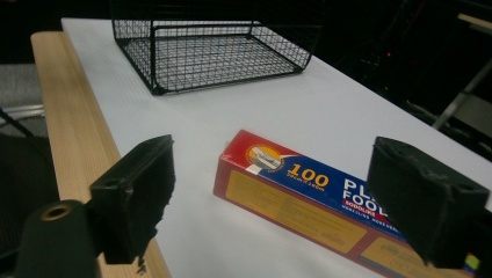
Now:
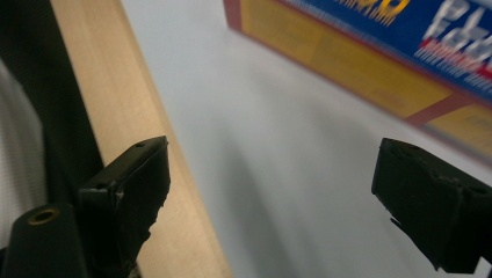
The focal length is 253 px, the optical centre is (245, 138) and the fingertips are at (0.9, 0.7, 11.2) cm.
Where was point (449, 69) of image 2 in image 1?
[362, 214]
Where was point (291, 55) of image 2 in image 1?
[262, 212]
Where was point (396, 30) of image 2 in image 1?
[328, 194]
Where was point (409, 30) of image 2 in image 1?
[334, 194]
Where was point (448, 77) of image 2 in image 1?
[363, 218]
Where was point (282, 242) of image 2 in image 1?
out of view
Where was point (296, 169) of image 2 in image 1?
out of view
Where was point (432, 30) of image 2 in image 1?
[345, 194]
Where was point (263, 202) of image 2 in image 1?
out of view
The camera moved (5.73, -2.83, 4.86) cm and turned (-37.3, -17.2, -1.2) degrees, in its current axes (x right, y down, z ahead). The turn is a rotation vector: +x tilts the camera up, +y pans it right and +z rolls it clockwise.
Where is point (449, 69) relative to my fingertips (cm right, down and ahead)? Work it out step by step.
In image 1: (362, 214)
Lens distortion: small
Without the rotation = (362, 214) rotated by (37.3, 17.2, 1.2) degrees = (478, 44)
Shift in x = 478 - 449 = 29 px
Pixels from centre = 478 - 245 = 233 px
Depth = (focal length · move right - pixels from centre · move ahead) / shift = (253 · 5.73 - 233 · 4.86) / 29 = (1449.69 - 1132.38) / 29 = 317.31 / 29 = 10.9 cm
Right of the camera = (x - centre x) · depth / focal length = (449 - 245) · 10.9 / 253 = 8.8 cm
Down from the camera = (y - centre y) · depth / focal length = (69 - 138) · 10.9 / 253 = -3.0 cm
From the fingertips = (right, down, depth) - fingertips = (8.8, -3.0, 10.9) - (0.9, 0.7, 11.2) = (7.9, -3.7, -0.3) cm
Between the fingers? no
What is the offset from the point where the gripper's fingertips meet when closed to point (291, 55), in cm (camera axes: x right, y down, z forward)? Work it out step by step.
In image 1: (262, 212)
Lens distortion: small
Without the rotation = (262, 212) rotated by (37.3, 17.2, 1.2) degrees = (347, 40)
Shift in x = 347 - 291 = 56 px
Pixels from centre = 347 - 245 = 102 px
Depth = (focal length · move right - pixels from centre · move ahead) / shift = (253 · 5.73 - 102 · 4.86) / 56 = (1449.69 - 495.72) / 56 = 953.97 / 56 = 17.0 cm
Right of the camera = (x - centre x) · depth / focal length = (291 - 245) · 17.0 / 253 = 3.1 cm
Down from the camera = (y - centre y) · depth / focal length = (55 - 138) · 17.0 / 253 = -5.6 cm
From the fingertips = (right, down, depth) - fingertips = (3.1, -5.6, 17.0) - (0.9, 0.7, 11.2) = (2.2, -6.3, 5.8) cm
Between the fingers? no
